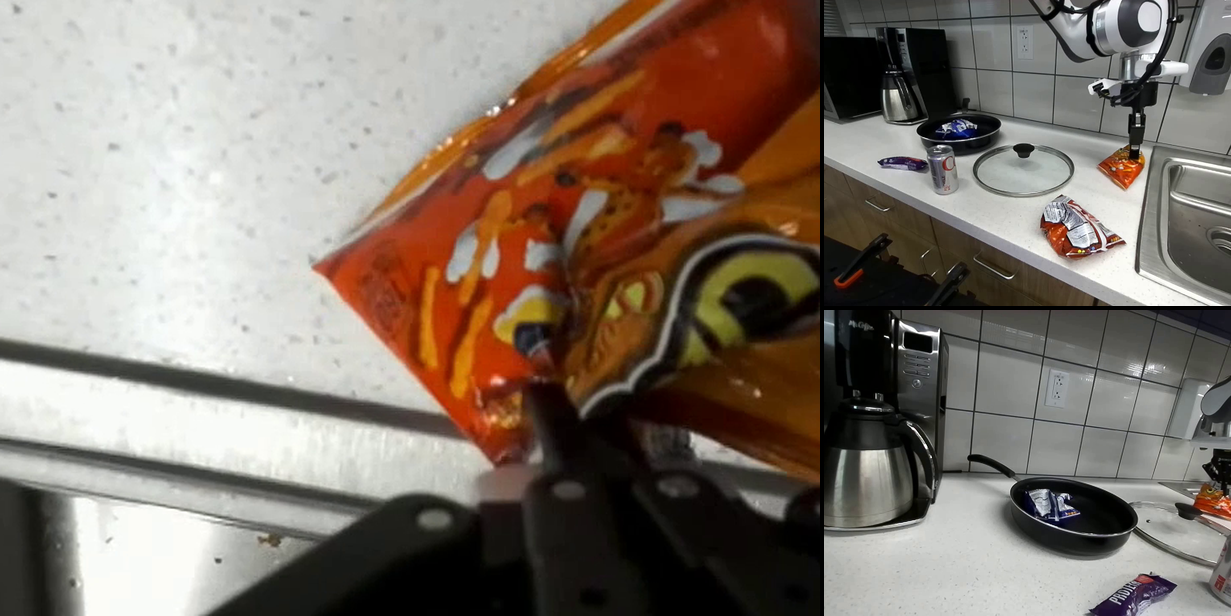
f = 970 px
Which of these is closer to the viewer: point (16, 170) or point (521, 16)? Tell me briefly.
Point (521, 16) sits closer.
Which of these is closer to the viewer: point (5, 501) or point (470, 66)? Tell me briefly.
Point (470, 66) sits closer.
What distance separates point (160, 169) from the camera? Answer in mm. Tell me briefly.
Roughly 231 millimeters.
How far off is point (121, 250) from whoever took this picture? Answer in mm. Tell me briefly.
Approximately 243 millimeters.
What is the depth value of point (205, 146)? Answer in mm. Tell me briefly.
Around 228 millimeters.
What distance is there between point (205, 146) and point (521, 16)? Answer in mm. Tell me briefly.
Close to 78 millimeters.
